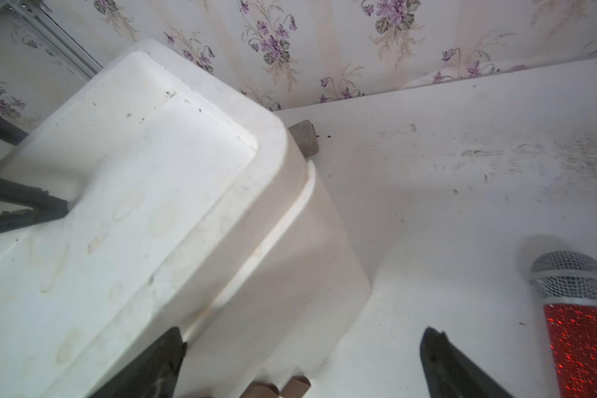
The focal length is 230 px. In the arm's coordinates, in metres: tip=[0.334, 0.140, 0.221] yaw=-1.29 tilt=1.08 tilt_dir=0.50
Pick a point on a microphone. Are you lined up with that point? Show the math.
Microphone: at (571, 282)
Spot straight below the gripper: (371, 361)
Offset right in the image ≈ 0.180 m
Offset up in the image ≈ 0.052 m
Image right, in the arm's axes = (cos(yaw), sin(yaw)) = (cos(-1.29), sin(-1.29)) = (0.277, -0.961)
Image up, in the arm's axes = (-sin(yaw), cos(yaw)) = (0.961, 0.277)
Move = offset right × image right + offset up × image up = 0.180 × (0.277, -0.961) + 0.052 × (0.961, 0.277) = (0.100, -0.159) m
Goal = tip + move = (0.334, 0.140) + (0.100, -0.159) = (0.434, -0.019) m
Length of the move = √(0.100² + (-0.159)²) = 0.188 m
Lined up (within 0.02 m)? 0.188 ≥ 0.02, so no
